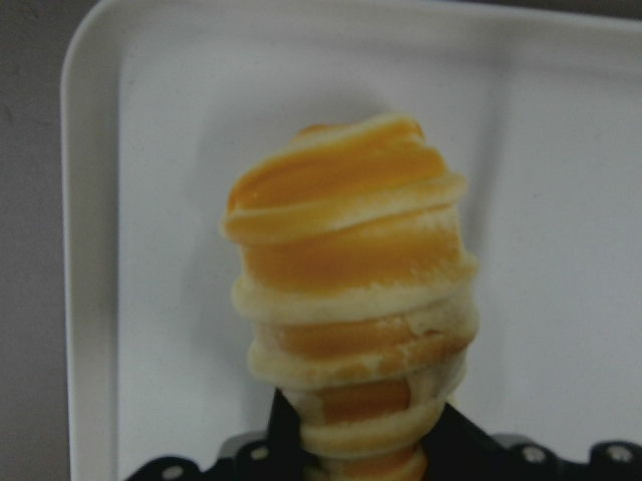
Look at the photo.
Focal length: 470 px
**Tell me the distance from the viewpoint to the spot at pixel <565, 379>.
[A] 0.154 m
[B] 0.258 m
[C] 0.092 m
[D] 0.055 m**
A

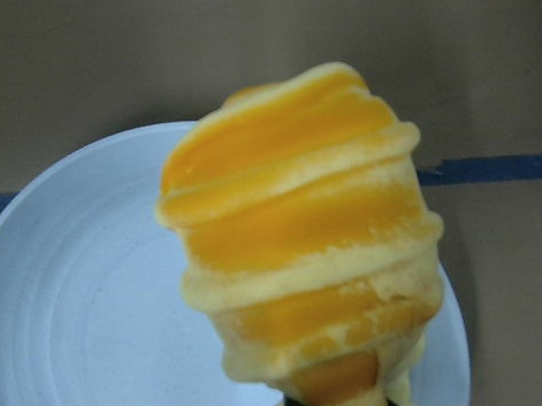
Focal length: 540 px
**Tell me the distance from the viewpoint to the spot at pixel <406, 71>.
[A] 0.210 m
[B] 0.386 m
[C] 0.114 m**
A

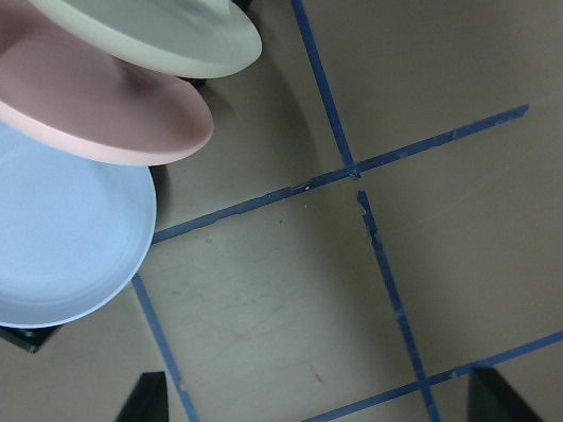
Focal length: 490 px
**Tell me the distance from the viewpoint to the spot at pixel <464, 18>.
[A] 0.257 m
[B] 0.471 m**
B

